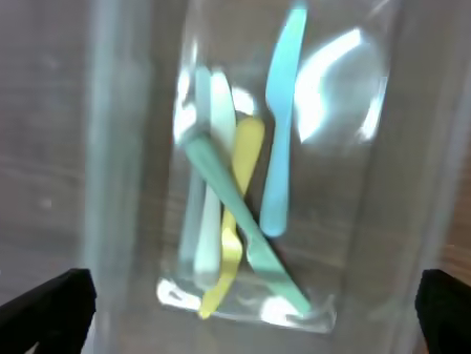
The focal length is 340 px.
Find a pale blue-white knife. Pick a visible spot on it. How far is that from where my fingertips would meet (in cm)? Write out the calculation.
Where the fingertips would meet: at (249, 288), depth ≈ 9.5 cm
Pale blue-white knife: at (281, 76), depth ≈ 25.9 cm
Forward = object depth - fingertip depth = 25.9 - 9.5 = 16.4 cm
Right of the fingertips ≈ 2.4 cm
Down from the fingertips ≈ -10.1 cm
Straight-line distance = √(forward² + right² + down²) = √(16.4² + 2.4² + (-10.1)²) = 19.4 cm
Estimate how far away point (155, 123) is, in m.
0.27
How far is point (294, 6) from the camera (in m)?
0.25
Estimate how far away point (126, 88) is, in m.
0.27
